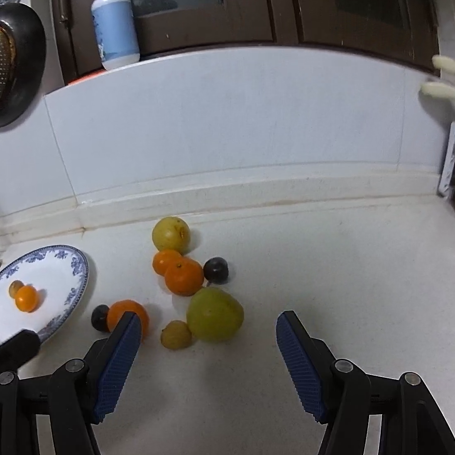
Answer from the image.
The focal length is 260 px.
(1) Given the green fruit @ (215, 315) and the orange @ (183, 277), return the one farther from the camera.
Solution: the orange
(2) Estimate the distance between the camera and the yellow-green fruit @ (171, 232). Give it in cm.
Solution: 30 cm
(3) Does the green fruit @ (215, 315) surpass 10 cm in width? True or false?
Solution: false
